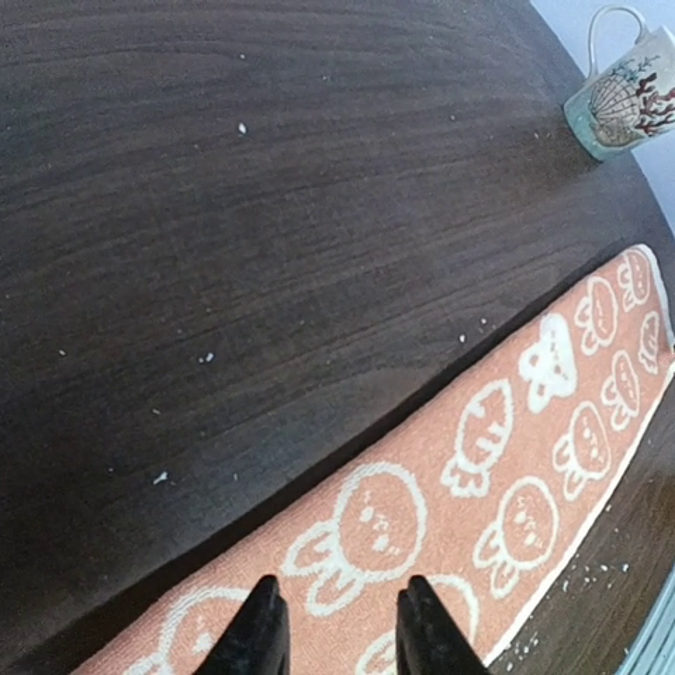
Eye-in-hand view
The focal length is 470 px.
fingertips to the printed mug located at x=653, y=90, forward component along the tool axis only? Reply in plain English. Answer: The axial distance from the jaws to the printed mug located at x=653, y=90 is 31.5 cm.
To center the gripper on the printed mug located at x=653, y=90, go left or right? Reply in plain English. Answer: The printed mug located at x=653, y=90 is positioned to the gripper's right.
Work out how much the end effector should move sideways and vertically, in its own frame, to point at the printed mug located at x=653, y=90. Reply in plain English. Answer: The sideways and vertical offset from the gripper's axis to the printed mug located at x=653, y=90 is 27.1 cm to the right and 16.7 cm up.
